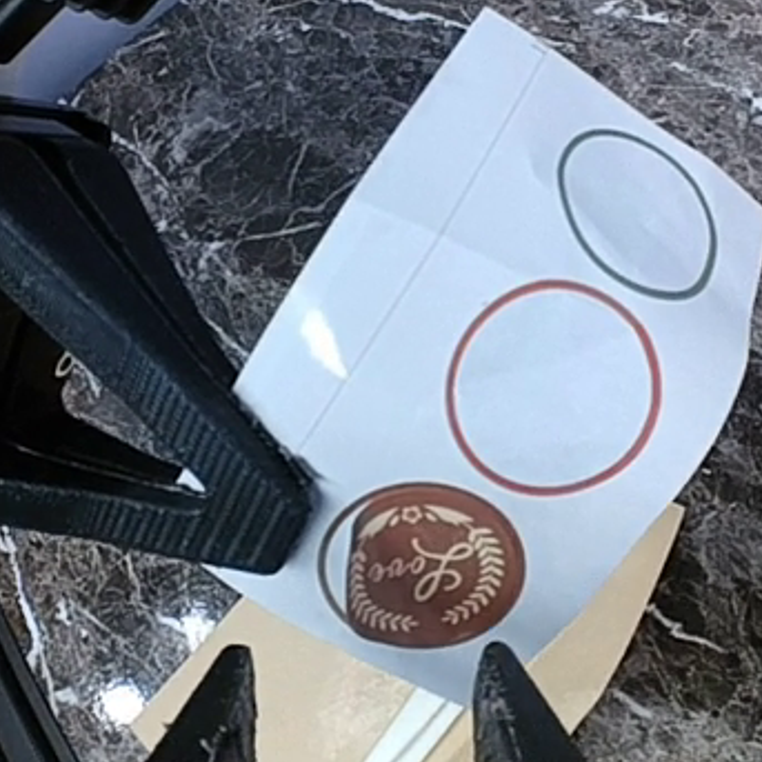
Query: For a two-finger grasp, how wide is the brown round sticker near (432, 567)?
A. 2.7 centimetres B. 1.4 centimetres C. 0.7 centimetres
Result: A. 2.7 centimetres
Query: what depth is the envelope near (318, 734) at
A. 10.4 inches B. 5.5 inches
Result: A. 10.4 inches
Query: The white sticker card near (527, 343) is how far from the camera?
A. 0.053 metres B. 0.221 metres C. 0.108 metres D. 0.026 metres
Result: C. 0.108 metres
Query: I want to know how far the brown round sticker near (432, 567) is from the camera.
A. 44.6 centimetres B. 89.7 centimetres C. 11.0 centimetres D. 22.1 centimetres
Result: C. 11.0 centimetres
